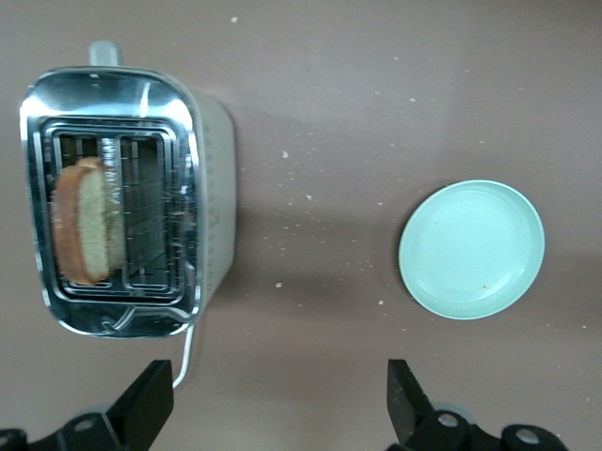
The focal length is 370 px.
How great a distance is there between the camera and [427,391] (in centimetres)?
56.9

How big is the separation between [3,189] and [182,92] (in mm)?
372

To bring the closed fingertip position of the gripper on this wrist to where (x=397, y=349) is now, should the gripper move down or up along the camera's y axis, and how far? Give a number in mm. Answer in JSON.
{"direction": "down", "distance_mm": 119}

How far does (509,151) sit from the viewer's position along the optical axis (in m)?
0.488

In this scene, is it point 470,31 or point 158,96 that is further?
point 470,31

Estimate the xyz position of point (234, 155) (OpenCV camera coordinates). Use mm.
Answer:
(-91, -97, 477)

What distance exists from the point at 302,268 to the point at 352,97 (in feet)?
0.794

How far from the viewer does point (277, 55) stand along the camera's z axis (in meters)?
0.462

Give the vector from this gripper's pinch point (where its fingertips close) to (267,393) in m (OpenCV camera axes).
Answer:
(-0.047, 0.194, 0.405)

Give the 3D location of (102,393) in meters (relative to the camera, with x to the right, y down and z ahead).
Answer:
(-0.316, 0.258, 0.568)

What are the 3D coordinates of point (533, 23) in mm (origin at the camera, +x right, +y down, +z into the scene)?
(288, -259, 453)

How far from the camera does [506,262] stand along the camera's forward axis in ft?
1.693

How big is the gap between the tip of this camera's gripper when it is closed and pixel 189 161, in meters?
0.212

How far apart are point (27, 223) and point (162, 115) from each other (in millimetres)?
350

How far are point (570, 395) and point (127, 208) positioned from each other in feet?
2.262

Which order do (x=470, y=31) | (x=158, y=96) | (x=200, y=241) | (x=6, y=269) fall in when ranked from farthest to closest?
(x=6, y=269), (x=470, y=31), (x=200, y=241), (x=158, y=96)

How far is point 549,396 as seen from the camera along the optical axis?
1.875ft

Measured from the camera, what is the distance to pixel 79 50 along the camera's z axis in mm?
460

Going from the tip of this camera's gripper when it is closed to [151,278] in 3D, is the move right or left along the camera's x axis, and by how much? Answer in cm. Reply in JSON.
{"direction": "left", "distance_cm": 13.3}

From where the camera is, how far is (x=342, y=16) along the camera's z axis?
1.483 feet

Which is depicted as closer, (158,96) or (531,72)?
(158,96)

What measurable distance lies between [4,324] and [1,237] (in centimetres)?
13.7

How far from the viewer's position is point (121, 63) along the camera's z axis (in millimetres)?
348

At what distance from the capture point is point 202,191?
0.327m

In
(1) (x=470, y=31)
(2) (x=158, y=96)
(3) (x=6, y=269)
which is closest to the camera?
(2) (x=158, y=96)

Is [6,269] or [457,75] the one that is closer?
[457,75]

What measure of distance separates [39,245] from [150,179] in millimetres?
114
